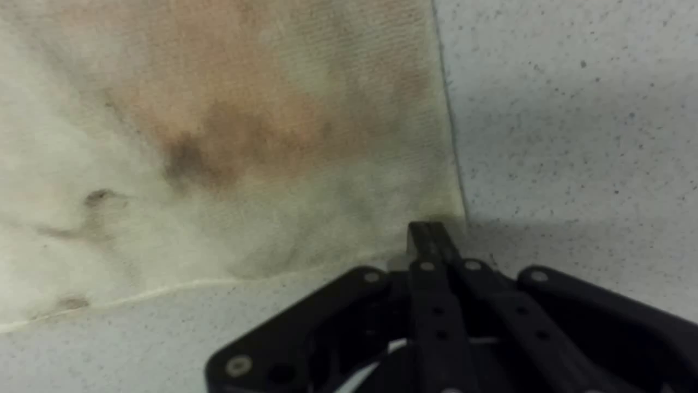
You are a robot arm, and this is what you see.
### delta depth the spot at pixel 488,258 vs the spot at pixel 245,167? A rough figure will do.
The spot at pixel 488,258 is farther by 3 cm.

### Please give distance of the spot at pixel 232,308 from the spot at pixel 488,258. A rough figure will do.
Roughly 13 cm.

### Tell me the distance from the camera to the spot at pixel 402,153. A rough figure will do.
Somewhere near 17 cm.

